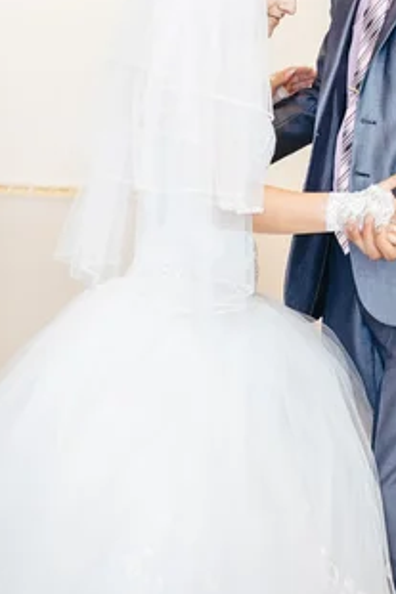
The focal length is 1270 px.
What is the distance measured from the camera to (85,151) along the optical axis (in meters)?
2.15

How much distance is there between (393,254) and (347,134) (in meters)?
0.34

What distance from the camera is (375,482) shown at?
2.02 meters

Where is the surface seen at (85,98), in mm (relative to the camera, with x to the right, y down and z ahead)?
(-315, -557, 3589)

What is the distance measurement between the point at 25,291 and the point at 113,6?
843 mm

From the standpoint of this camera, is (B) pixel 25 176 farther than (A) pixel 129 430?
Yes

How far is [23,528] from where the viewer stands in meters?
1.85

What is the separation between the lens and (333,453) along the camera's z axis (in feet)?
6.43

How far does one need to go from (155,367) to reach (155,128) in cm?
37

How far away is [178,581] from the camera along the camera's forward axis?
1772 millimetres

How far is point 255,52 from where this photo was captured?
1991 millimetres

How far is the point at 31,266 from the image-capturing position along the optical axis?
3611 millimetres

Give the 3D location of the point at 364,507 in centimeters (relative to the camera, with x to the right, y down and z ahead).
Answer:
(26, 33, 195)

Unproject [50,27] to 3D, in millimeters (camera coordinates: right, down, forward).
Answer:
(-412, -755, 3595)

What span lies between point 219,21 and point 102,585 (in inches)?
34.3

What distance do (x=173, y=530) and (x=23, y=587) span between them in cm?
23

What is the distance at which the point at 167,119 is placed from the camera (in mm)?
1990

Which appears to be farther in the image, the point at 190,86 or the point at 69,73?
the point at 69,73

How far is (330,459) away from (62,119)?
75.6 inches

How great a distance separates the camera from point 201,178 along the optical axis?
6.49 ft

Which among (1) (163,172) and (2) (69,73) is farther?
(2) (69,73)
